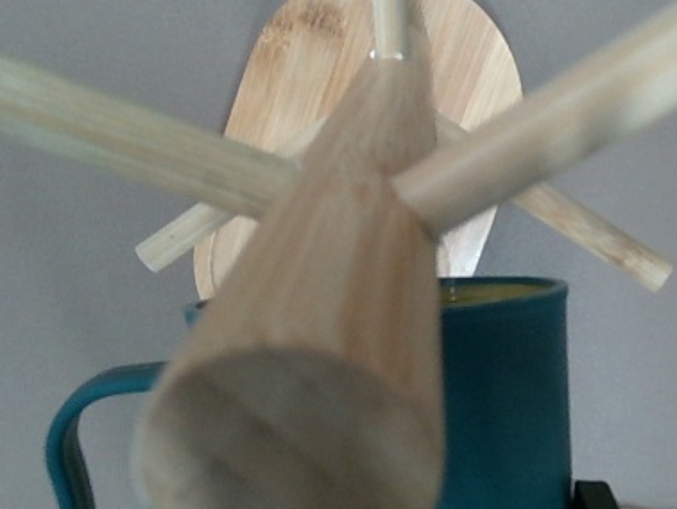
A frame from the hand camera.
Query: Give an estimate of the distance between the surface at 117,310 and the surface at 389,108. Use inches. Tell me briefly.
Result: The surface at 117,310 and the surface at 389,108 sit about 11.8 in from each other.
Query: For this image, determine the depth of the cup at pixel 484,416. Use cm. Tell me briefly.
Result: The camera is separated from the cup at pixel 484,416 by 11.3 cm.
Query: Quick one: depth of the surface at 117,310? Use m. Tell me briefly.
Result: The surface at 117,310 sits 0.390 m from the camera.
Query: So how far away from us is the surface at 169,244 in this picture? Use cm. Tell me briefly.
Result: From the lens, the surface at 169,244 is about 21.1 cm away.
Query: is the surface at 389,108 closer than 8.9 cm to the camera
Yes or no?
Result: no
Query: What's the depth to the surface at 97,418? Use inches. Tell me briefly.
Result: The surface at 97,418 sits 16.5 in from the camera.
